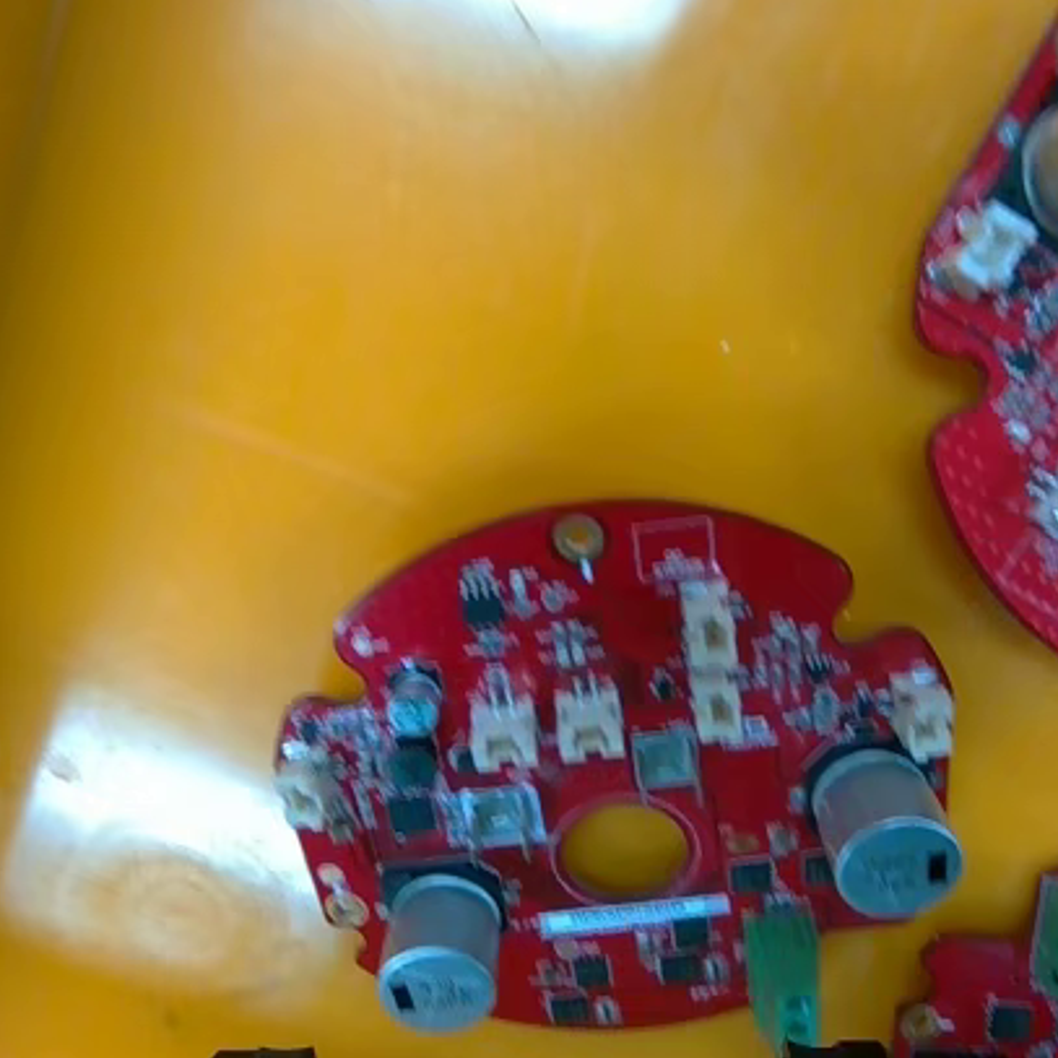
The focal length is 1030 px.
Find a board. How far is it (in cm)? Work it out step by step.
Location: (619, 762)
Edges: (276, 784), (949, 747)
Apparent span = √((949 − 276)² + (784 − 747)²) = 674 px
Actual span ≈ 8.6 cm
Distance = focal length × actual span / apparent span = 1030 × 8.6 / 674 = 13.1 cm
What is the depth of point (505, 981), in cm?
15.8
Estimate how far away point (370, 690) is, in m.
0.132
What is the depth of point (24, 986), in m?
0.167
